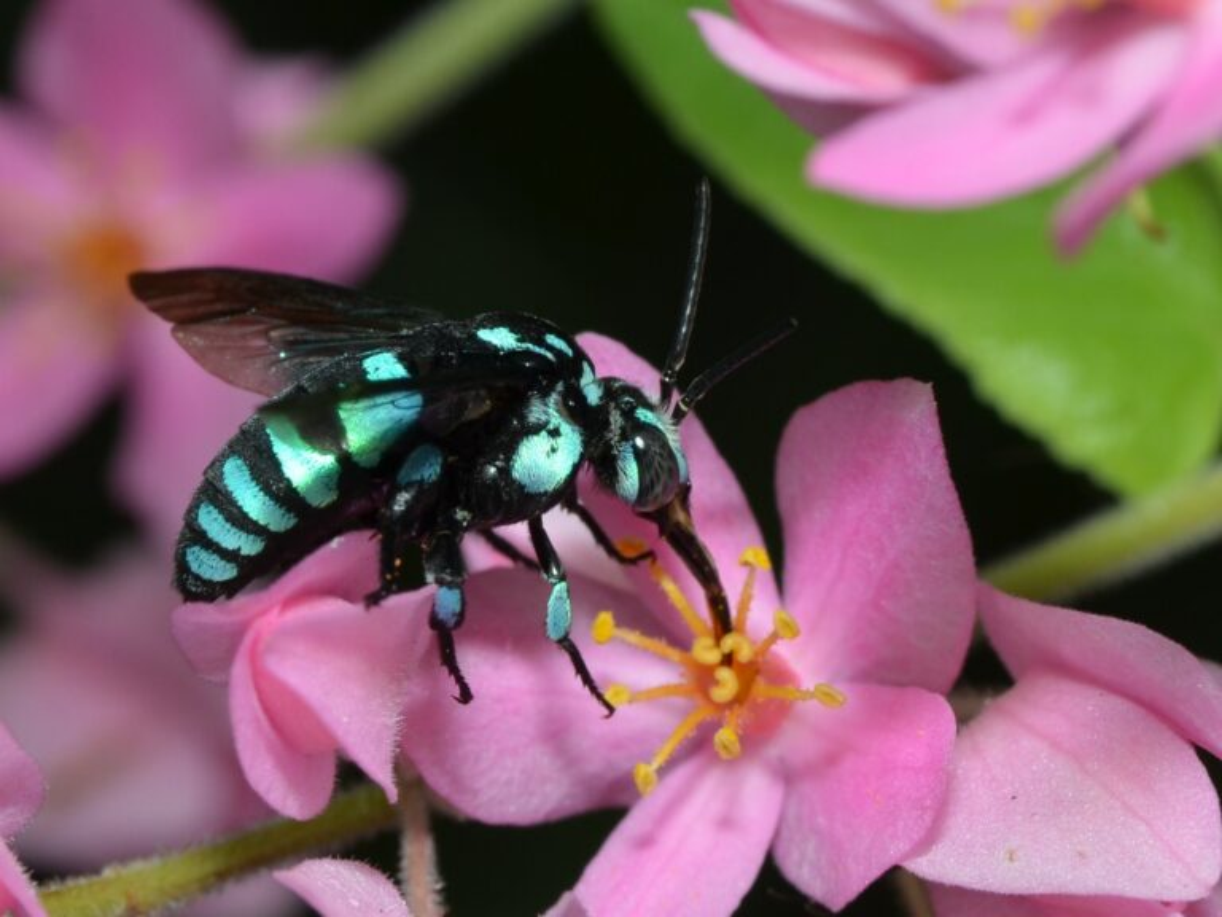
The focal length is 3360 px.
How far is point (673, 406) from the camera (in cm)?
7.5
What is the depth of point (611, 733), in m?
0.08
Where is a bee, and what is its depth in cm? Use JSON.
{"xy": [422, 435], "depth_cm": 7.2}
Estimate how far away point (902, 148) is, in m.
0.07
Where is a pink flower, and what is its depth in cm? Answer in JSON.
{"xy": [772, 704], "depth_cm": 7.7}
